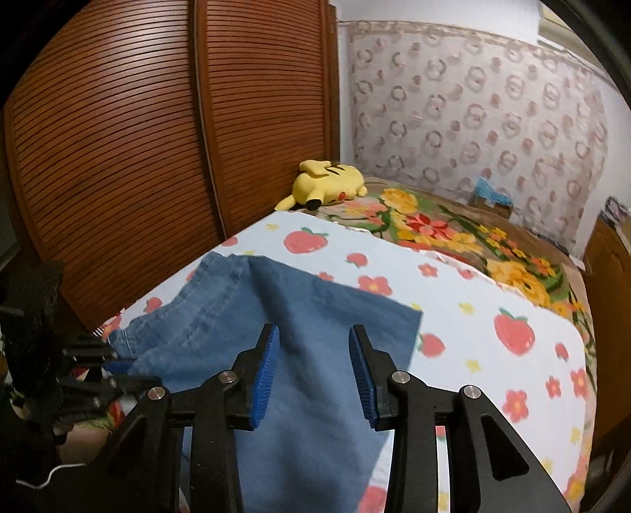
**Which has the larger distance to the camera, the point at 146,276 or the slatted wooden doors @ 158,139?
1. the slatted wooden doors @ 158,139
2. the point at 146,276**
2.

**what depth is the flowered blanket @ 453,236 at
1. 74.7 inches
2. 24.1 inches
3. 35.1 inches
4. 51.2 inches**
3.

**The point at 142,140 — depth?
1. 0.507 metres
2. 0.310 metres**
1.

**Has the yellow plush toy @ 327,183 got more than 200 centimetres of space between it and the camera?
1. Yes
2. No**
2.

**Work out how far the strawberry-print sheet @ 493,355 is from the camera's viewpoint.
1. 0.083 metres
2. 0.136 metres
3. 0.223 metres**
3.

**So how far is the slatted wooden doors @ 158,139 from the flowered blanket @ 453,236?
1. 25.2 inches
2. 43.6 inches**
2.

